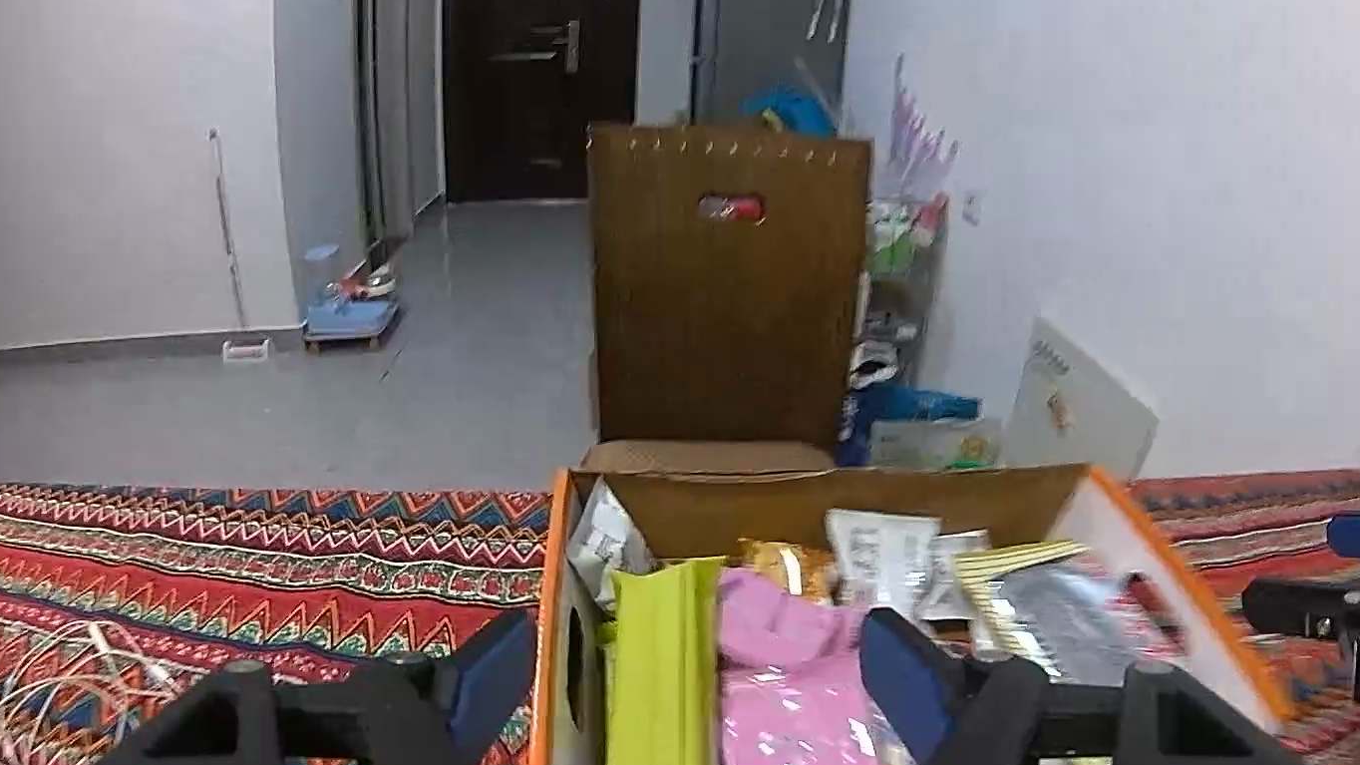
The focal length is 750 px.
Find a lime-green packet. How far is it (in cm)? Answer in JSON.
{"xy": [659, 703], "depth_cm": 27.3}
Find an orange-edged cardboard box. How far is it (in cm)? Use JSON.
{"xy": [1147, 560], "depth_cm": 36.5}
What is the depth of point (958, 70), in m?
1.653
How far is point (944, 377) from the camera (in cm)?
184.1
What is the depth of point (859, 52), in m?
2.350
